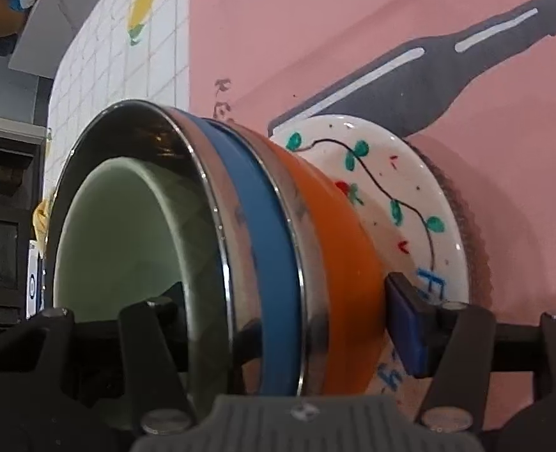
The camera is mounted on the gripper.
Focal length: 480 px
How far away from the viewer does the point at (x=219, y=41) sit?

30.8cm

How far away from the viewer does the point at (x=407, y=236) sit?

16.4cm

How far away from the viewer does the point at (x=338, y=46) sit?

22.5cm

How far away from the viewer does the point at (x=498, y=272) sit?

15.8cm

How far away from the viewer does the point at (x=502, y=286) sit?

15.7cm

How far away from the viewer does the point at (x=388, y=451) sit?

5.3cm

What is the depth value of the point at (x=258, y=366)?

9.8cm

